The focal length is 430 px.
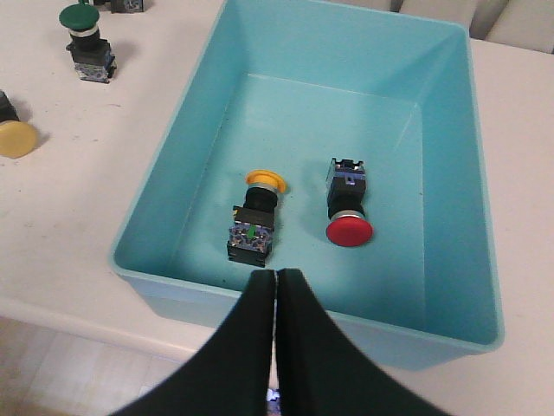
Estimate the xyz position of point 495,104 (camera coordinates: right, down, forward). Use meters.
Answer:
(0.260, -0.110, 0.505)

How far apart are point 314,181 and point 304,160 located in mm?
27

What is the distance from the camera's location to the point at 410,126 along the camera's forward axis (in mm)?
470

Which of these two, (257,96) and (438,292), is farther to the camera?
(257,96)

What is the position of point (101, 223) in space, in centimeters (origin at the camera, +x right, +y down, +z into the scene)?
(-15.5, 2.3, 38.4)

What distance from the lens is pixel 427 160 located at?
429 millimetres

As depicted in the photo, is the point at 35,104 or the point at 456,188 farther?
the point at 35,104

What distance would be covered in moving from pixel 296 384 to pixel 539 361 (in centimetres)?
35.9

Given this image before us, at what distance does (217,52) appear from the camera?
15.79 inches

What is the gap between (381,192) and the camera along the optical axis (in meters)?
0.418

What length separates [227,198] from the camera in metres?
0.402

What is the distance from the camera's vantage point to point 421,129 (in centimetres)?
46.8

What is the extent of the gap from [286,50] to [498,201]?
0.269 meters

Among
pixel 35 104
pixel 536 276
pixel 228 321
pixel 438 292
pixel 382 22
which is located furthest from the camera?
pixel 35 104

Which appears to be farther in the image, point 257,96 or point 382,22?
point 257,96

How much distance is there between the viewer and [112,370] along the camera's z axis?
1004 millimetres

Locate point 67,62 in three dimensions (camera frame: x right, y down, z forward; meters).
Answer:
(-0.237, -0.154, 0.492)

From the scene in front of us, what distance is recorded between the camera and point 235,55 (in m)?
0.462

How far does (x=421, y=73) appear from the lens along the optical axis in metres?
0.459

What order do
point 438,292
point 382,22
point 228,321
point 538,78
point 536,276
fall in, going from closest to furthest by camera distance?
point 228,321, point 438,292, point 536,276, point 382,22, point 538,78

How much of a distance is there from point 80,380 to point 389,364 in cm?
90.4

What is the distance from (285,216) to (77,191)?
19.5 centimetres

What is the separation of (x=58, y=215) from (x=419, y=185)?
13.42 inches
